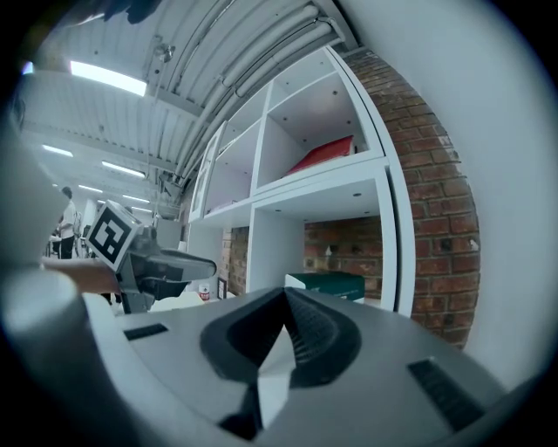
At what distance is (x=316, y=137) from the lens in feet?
1.524

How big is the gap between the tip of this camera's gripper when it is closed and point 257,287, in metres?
0.223

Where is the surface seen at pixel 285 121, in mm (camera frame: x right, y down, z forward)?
(14, -357, 404)

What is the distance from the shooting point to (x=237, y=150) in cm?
56.2

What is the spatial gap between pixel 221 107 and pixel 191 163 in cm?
114.6

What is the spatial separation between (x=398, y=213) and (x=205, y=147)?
2.372 meters

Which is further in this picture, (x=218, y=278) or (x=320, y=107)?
(x=218, y=278)

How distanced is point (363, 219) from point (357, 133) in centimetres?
31.9

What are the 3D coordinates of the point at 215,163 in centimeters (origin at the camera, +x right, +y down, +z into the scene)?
(-35.8, -31.8, 64.1)

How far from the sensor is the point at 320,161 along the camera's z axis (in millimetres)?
254

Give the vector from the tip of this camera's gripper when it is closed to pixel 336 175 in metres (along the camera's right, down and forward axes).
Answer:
(0.093, -0.124, 0.082)

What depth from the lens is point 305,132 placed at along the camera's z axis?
44.6 cm

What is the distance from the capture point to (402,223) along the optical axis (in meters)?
0.125

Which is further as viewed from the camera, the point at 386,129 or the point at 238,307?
the point at 386,129

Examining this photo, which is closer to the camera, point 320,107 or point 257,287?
point 257,287

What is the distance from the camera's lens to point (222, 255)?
3.423 ft

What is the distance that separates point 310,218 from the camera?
0.395 metres

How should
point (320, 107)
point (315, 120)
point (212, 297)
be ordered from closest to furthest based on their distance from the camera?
point (320, 107), point (315, 120), point (212, 297)

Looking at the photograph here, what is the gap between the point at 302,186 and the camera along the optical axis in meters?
0.228

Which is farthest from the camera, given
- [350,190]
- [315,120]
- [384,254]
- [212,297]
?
[212,297]

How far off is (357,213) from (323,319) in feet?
1.031

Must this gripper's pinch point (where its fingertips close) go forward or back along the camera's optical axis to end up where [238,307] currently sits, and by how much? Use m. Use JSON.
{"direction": "back", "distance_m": 0.040}

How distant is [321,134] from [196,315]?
1.928ft

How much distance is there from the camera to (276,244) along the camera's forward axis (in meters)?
0.359

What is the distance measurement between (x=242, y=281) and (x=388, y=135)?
0.942 meters

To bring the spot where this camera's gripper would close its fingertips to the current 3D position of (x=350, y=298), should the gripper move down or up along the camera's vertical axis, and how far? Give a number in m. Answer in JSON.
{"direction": "down", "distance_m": 0.104}

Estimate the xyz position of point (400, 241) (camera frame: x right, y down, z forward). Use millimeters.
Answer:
(145, 24, 128)
